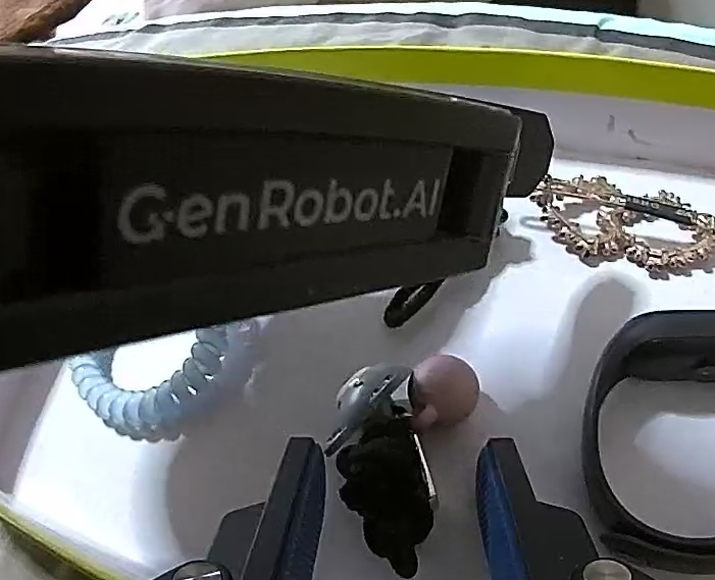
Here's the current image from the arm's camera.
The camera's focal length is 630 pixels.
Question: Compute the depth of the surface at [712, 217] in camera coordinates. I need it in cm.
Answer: 14.4 cm

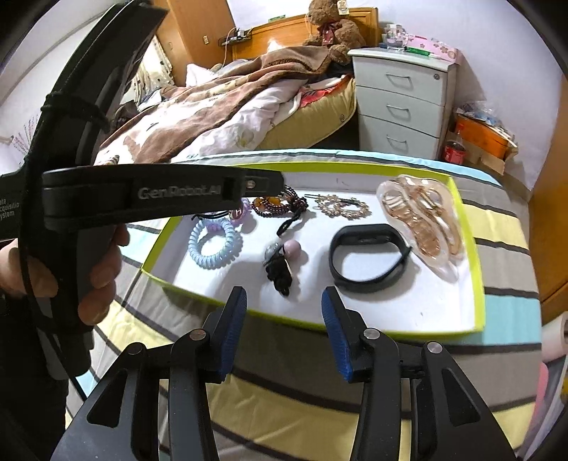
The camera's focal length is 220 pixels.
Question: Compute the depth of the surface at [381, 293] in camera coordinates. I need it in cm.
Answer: 14.7 cm

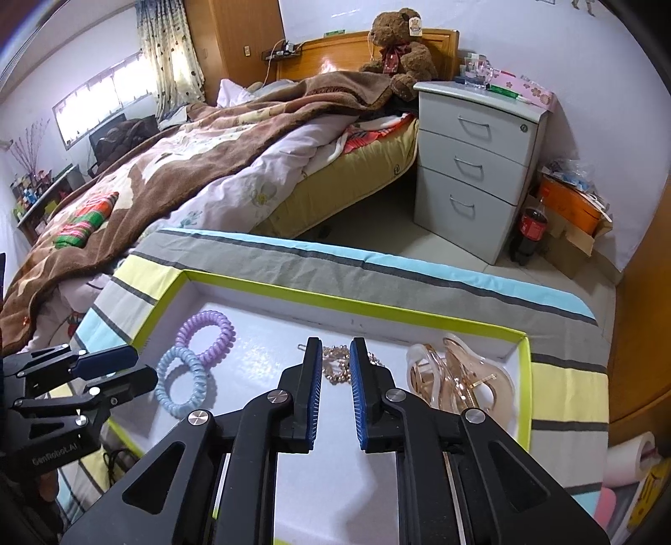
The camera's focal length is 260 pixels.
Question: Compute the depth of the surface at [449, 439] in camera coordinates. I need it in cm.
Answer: 6.1 cm

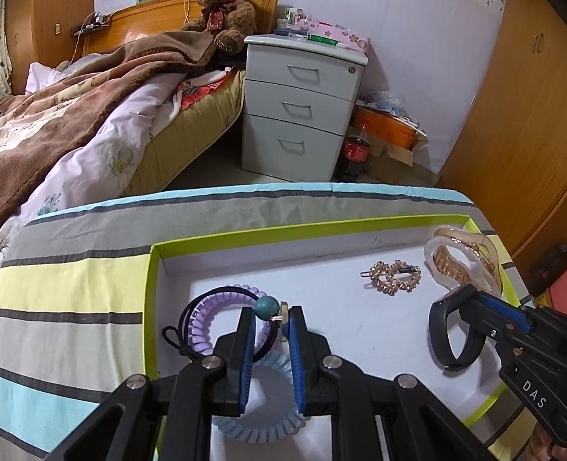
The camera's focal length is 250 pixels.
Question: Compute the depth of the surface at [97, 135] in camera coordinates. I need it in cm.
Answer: 34.3 cm

